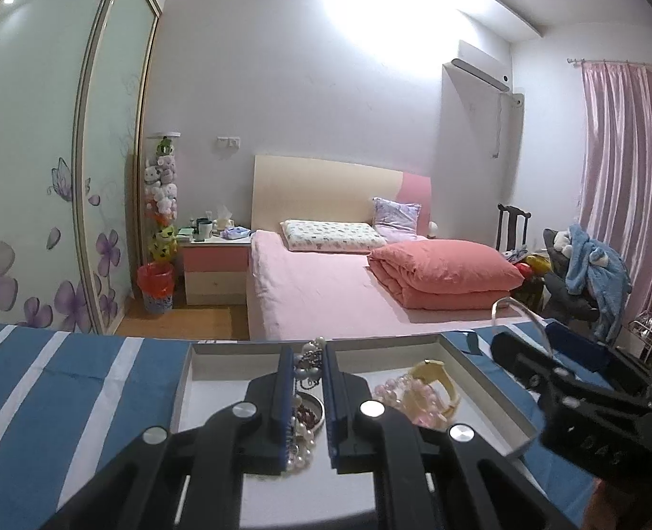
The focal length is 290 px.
**Question:** What's the difference between how far the spot at pixel 100,204 is and how far the white shallow tray @ 495,390 is from the camera in cm? No need to be exact. Number only.
**Answer:** 97

**Question:** Is the spot at pixel 286,156 in front of the spot at pixel 179,311, as seen from the camera? Return a boolean.
**Answer:** False

**Question:** Distance of the yellow watch @ 433,373 from the lens in cm? No need to be exact. Number only.
**Answer:** 30

**Question:** The spot at pixel 135,59 is how far from the camera in cm? No need to be exact. Number only.
**Answer:** 128

**Question:** is the spot at pixel 67,310 nearer to camera compared to the spot at pixel 185,457
Return a boolean.
**Answer:** False

**Question:** The spot at pixel 132,283 is how far from the camera in cm? No need to be exact. Number only.
**Answer:** 179

